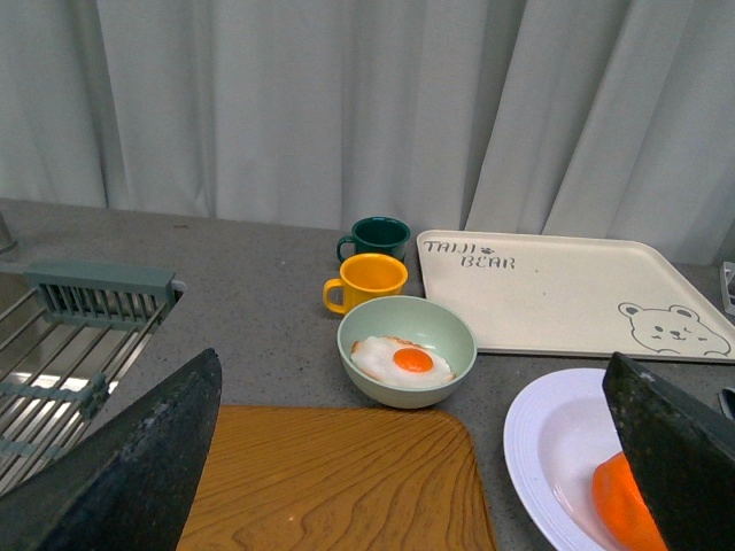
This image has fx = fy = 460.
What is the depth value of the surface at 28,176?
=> about 745 millimetres
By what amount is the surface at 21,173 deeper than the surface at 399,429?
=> about 336 millimetres
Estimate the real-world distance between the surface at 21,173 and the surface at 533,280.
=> about 825 millimetres
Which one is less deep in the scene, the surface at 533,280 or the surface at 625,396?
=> the surface at 625,396
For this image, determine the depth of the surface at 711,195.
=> about 661 millimetres
